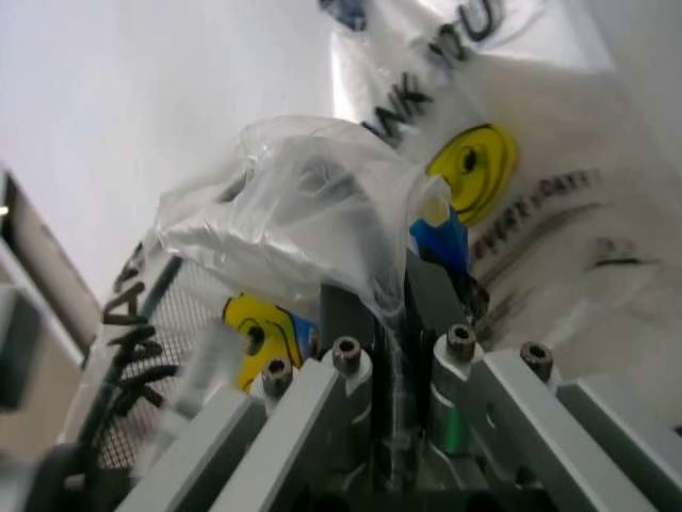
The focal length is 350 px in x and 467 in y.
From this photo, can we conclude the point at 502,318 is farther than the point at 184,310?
Yes

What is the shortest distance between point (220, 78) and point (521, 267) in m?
0.42

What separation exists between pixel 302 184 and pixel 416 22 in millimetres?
268

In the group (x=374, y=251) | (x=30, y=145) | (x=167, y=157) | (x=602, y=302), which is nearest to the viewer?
(x=374, y=251)

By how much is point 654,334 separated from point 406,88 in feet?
1.03

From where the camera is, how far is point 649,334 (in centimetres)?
34.7

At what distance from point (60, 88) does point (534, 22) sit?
2.473 feet

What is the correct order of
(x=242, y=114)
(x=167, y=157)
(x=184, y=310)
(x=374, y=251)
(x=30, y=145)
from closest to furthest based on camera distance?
(x=374, y=251)
(x=184, y=310)
(x=242, y=114)
(x=167, y=157)
(x=30, y=145)

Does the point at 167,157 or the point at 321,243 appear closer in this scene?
the point at 321,243

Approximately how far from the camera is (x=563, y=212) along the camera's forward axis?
33.3 cm

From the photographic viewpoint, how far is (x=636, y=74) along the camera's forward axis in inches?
11.49

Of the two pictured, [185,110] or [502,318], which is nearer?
[502,318]

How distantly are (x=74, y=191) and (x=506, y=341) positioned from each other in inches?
32.12

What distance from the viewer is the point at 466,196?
35.3 centimetres

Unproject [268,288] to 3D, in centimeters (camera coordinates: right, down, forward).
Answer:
(-2.6, 0.8, 12.9)

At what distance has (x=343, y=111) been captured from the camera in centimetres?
38.9

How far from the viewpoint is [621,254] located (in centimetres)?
30.9

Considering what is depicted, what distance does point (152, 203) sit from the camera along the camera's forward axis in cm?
61.5

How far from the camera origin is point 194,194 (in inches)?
6.39

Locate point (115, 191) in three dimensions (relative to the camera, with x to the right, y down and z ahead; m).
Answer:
(-0.424, -0.097, 0.649)

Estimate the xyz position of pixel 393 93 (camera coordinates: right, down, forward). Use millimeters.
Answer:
(57, -129, 357)

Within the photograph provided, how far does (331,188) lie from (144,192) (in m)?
0.60

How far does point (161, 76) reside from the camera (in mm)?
519
